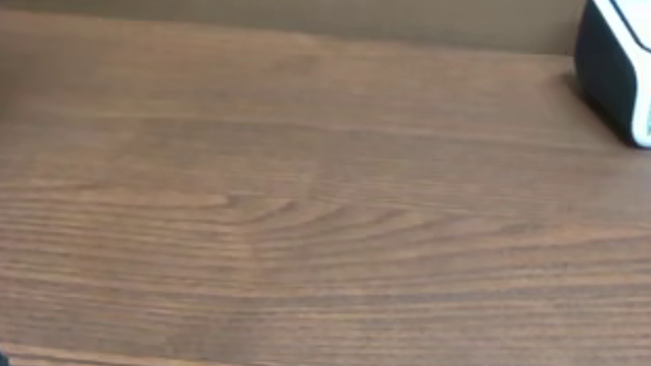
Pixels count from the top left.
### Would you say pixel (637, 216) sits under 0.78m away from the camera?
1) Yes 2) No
1)

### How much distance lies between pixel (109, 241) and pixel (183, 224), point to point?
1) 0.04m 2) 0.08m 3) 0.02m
1)

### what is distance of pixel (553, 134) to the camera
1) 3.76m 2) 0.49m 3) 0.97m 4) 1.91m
2)

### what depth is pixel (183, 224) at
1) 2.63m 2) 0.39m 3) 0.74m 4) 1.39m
2)

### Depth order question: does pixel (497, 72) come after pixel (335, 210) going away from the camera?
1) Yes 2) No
1)

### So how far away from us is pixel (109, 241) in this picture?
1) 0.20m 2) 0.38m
2)

